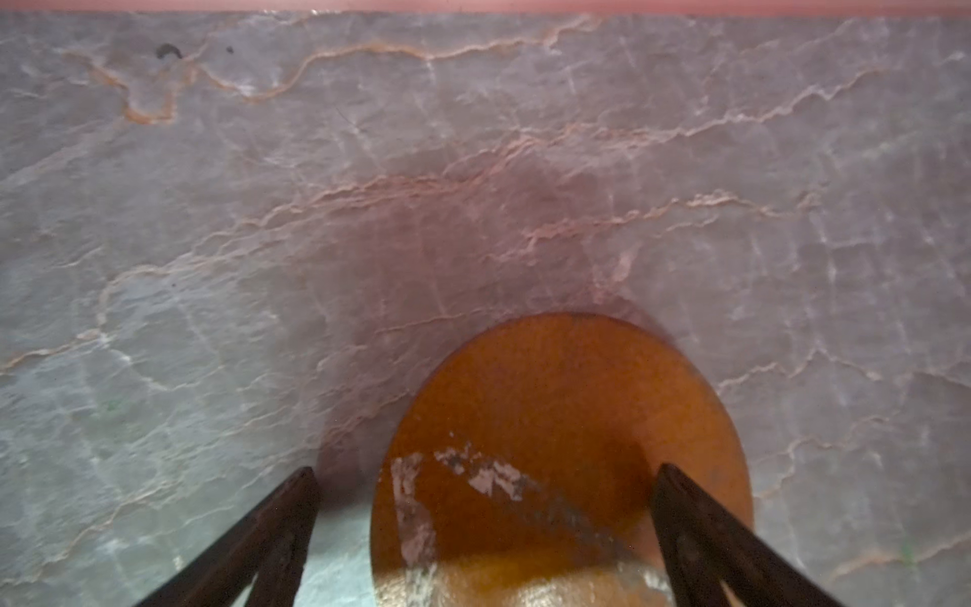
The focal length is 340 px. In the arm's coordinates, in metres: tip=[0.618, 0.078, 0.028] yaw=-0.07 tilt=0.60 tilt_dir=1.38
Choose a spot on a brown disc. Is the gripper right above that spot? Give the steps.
Brown disc: pixel (557, 400)
Where the gripper would land: (475, 489)
Offset right in the image: about 0.020 m
Offset up in the image: about 0.023 m
Image right, in the arm's axes = (cos(yaw), sin(yaw)) = (cos(-0.07), sin(-0.07)) = (0.998, -0.070)
Image up, in the arm's axes = (-sin(yaw), cos(yaw)) = (0.070, 0.998)
Move = offset right * image right + offset up * image up = 0.020 * (0.998, -0.070) + 0.023 * (0.070, 0.998) = (0.022, 0.022) m
Target = tip + move = (0.618, 0.078) + (0.022, 0.022) = (0.640, 0.100) m
Length of the move = sqrt(0.022^2 + 0.022^2) = 0.031 m
Lined up (within 0.02 m)? 0.031 >= 0.02, so no
